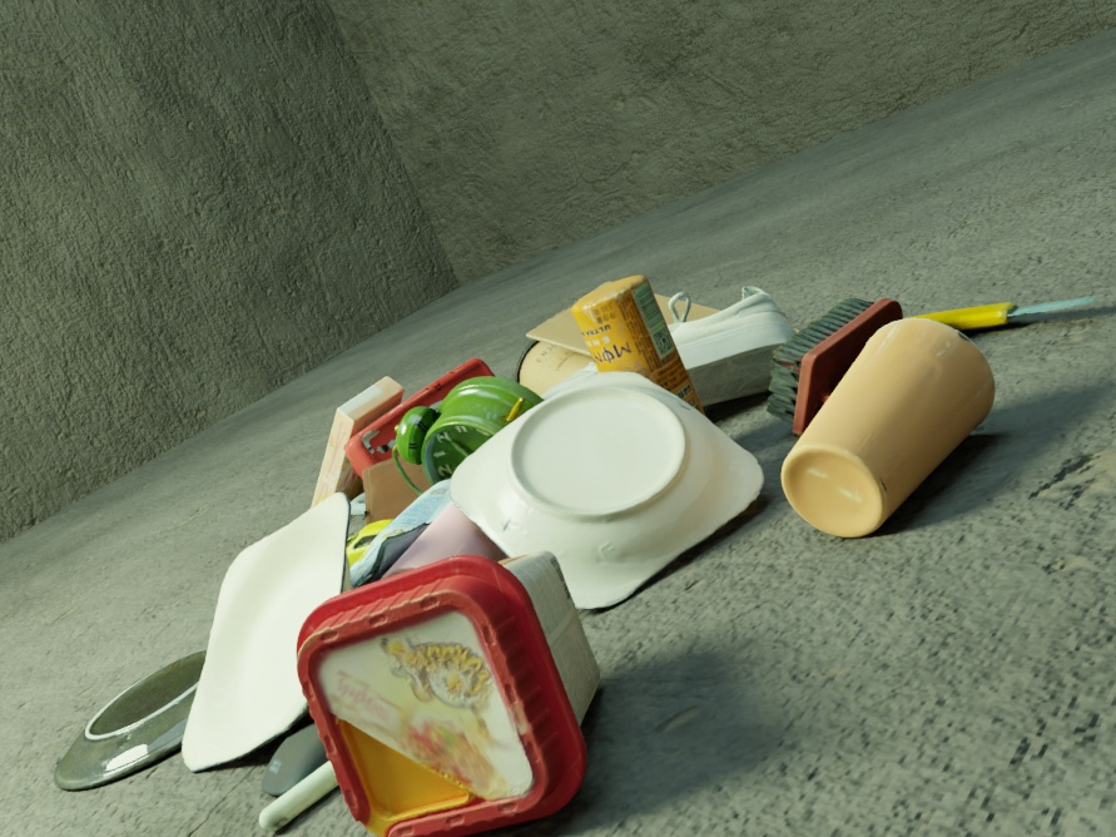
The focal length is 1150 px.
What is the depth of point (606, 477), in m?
0.702
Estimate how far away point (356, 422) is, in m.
1.187
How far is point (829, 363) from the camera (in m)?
0.780
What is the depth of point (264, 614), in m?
0.714
